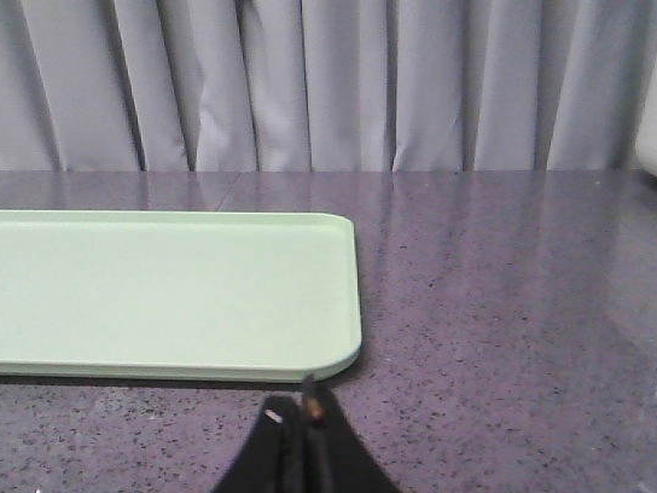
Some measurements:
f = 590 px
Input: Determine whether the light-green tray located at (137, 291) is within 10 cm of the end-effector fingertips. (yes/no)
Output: no
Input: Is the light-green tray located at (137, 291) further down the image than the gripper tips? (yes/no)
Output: no
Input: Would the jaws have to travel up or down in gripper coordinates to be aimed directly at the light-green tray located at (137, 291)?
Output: down
